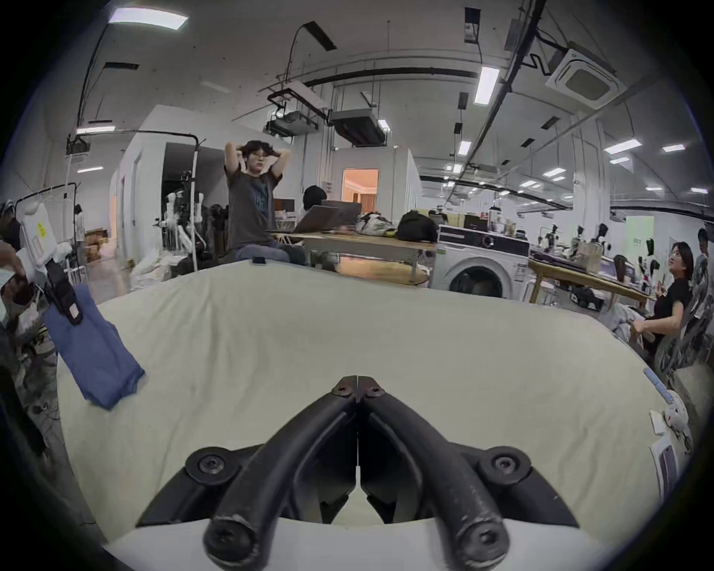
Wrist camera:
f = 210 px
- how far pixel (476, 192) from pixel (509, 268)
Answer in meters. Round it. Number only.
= 7.63
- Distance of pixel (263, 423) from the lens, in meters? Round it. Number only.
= 0.23
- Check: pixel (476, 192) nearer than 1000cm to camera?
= Yes.
